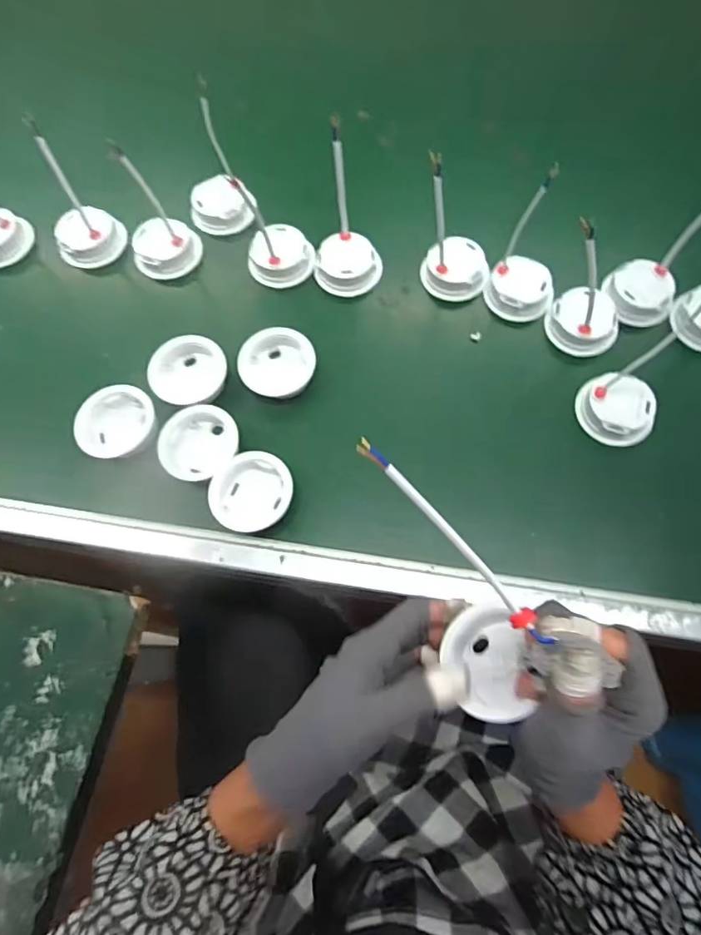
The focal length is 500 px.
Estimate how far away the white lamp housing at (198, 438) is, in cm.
47.4
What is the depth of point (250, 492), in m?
0.441
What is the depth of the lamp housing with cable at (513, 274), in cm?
48.4
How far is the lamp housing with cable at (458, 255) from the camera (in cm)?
48.9
